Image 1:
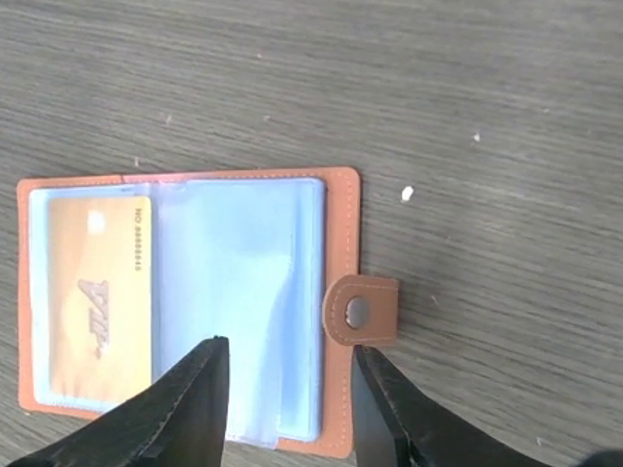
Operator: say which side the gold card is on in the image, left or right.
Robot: left
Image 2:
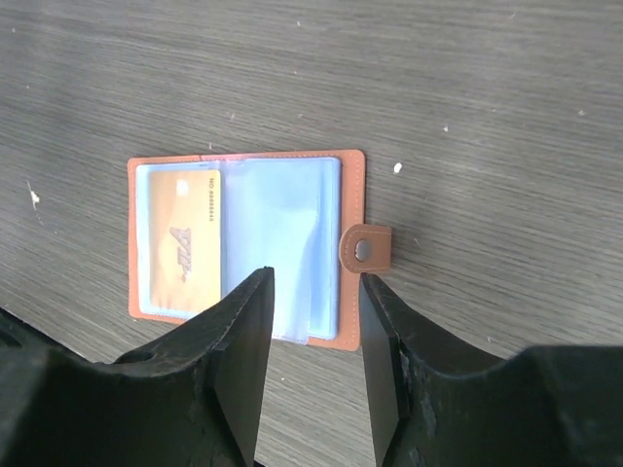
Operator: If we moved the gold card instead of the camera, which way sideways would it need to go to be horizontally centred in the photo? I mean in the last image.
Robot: right
